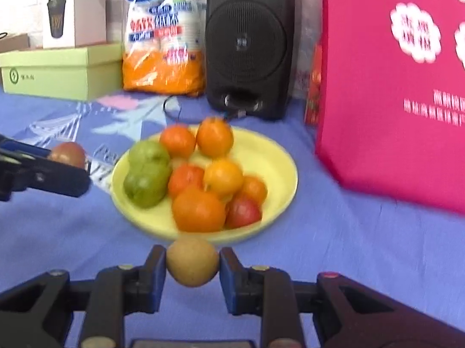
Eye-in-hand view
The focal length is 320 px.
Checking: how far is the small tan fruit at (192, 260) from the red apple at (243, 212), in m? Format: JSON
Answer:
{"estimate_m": 0.130}
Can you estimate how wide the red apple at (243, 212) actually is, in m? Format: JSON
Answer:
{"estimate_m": 0.028}
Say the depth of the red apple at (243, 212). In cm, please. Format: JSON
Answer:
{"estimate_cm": 25.0}
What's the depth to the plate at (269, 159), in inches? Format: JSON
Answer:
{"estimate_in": 13.5}
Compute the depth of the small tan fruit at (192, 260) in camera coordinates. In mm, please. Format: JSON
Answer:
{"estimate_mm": 127}
